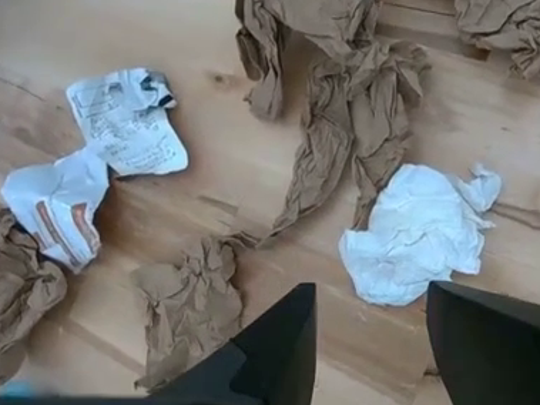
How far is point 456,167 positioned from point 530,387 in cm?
17.9

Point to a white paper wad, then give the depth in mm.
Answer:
(415, 236), 206 mm

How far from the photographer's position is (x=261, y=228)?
0.258 metres

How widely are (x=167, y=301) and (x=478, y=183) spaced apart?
17.5 cm

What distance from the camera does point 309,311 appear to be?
9.0 cm

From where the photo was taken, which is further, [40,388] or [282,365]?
[40,388]

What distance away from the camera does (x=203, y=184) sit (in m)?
0.279

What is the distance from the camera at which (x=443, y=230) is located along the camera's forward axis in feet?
0.654

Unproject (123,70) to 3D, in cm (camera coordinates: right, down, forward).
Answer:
(-8.9, -8.0, 29.9)

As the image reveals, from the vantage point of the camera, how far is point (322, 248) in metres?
0.241

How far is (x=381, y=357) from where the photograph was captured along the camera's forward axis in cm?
22.1

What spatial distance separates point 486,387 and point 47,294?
27.0cm

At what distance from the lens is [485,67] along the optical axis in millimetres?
221

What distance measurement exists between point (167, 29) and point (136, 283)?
0.160m

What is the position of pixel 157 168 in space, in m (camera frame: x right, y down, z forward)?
(-0.065, -0.019, 0.281)

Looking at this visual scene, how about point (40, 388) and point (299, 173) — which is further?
point (40, 388)

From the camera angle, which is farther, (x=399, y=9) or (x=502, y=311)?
(x=399, y=9)

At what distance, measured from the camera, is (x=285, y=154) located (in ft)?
0.848
